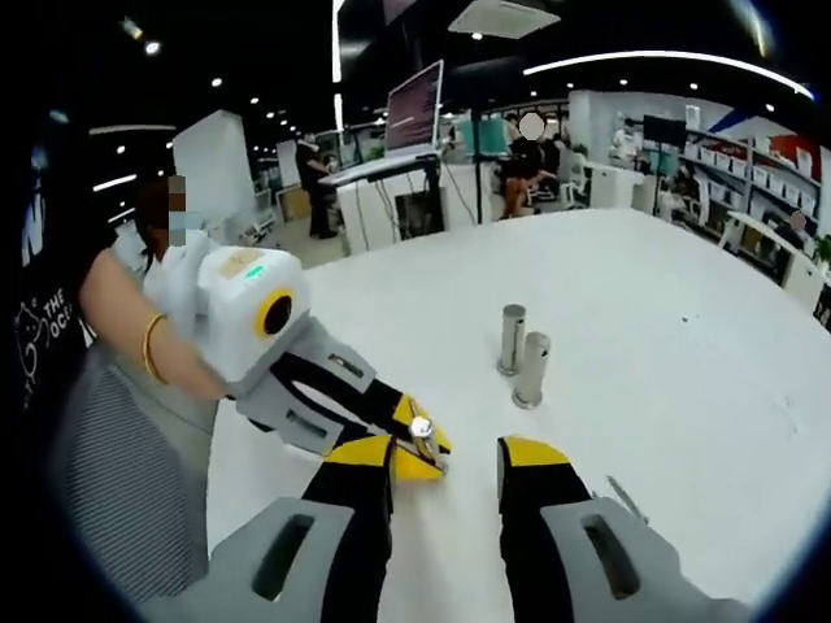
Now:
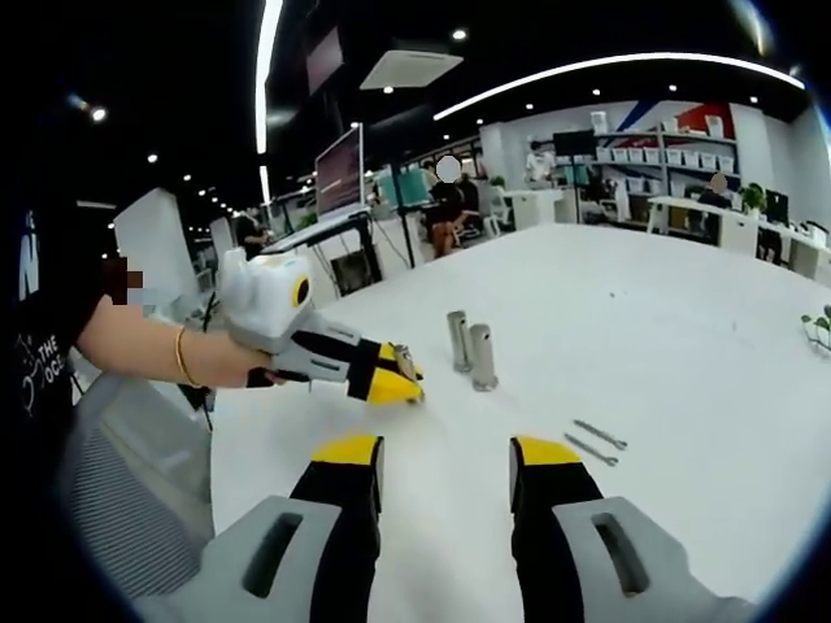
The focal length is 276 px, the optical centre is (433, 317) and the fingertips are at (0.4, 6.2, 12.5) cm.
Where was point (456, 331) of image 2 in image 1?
[510, 329]
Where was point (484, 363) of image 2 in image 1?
[532, 377]
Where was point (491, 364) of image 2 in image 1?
[540, 380]
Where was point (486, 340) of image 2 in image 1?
[542, 357]
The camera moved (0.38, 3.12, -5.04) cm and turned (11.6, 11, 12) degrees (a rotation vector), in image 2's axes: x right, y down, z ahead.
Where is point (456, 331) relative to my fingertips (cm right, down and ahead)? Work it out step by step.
Same point in image 1: (510, 329)
Lens distortion: small
Without the rotation = (510, 329) rotated by (-11.6, -11, -12) degrees = (463, 374)
Shift in y = 374 - 331 = 43 px
Pixels from centre = 374 - 317 = 57 px
Depth = (focal length * move down - pixels from centre * move ahead) / shift = (276 * 3.12 - 57 * (-5.04)) / 43 = (861.12 - (-287.28)) / 43 = 1148.4 / 43 = 26.7 cm
Right of the camera = (x - centre x) * depth / focal length = (456 - 433) * 26.7 / 276 = 2.2 cm
Down from the camera = (y - centre y) * depth / focal length = (331 - 317) * 26.7 / 276 = 1.4 cm
From the fingertips = (right, down, depth) - fingertips = (2.2, 1.4, 26.7) - (0.4, 6.2, 12.5) = (1.8, -4.8, 14.2) cm
Between the fingers? no
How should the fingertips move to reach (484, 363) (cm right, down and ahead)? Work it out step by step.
Same point in image 1: (532, 377)
Lens distortion: small
Without the rotation = (532, 377) rotated by (-11.6, -11, -12) degrees = (496, 417)
Shift in y = 417 - 363 = 54 px
Pixels from centre = 417 - 317 = 100 px
Depth = (focal length * move down - pixels from centre * move ahead) / shift = (276 * 3.12 - 100 * (-5.04)) / 54 = (861.12 - (-504)) / 54 = 1365.12 / 54 = 25.3 cm
Right of the camera ≈ 4.8 cm
Down from the camera ≈ 4.4 cm
From the fingertips = (right, down, depth) - fingertips = (4.8, 4.4, 25.3) - (0.4, 6.2, 12.5) = (4.4, -1.8, 12.8) cm
Between the fingers? no
